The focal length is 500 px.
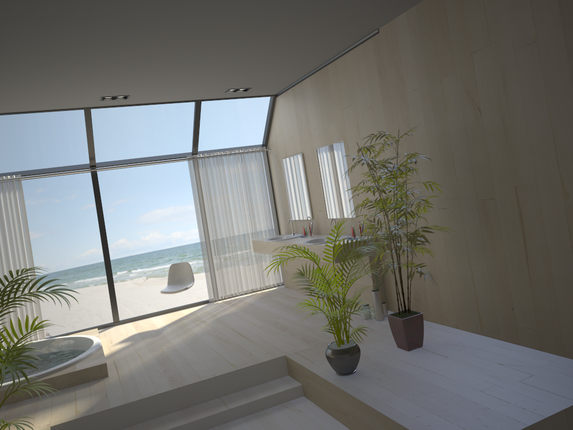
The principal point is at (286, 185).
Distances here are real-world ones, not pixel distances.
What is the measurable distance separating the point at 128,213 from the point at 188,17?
1378 centimetres

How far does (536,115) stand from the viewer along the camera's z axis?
3249mm

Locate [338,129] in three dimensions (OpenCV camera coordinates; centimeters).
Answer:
(58, -63, 556)

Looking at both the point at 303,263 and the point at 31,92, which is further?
the point at 303,263

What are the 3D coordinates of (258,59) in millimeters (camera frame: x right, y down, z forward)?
(-286, -1278, 5020)

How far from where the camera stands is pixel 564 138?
309 cm

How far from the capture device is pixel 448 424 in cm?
268

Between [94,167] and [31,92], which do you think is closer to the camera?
[31,92]

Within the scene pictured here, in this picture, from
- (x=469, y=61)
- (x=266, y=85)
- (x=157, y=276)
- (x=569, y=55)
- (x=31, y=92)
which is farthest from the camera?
(x=157, y=276)

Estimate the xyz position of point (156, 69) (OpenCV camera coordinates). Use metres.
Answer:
(-1.27, -1.13, 4.83)

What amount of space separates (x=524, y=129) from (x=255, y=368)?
9.09ft

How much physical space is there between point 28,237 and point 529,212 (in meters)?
5.54

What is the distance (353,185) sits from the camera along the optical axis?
5.43 m

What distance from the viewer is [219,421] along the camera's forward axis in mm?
3698

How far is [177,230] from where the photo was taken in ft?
55.5

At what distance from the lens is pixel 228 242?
7.07 metres

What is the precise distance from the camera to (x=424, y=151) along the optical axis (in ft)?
14.1

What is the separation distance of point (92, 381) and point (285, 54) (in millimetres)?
3546

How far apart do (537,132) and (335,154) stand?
8.76ft

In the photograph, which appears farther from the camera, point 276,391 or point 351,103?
point 351,103

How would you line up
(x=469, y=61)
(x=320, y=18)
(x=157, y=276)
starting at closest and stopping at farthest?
(x=469, y=61) < (x=320, y=18) < (x=157, y=276)

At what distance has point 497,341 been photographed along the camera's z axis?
3.79 metres

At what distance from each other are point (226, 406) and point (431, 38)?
3.33 m
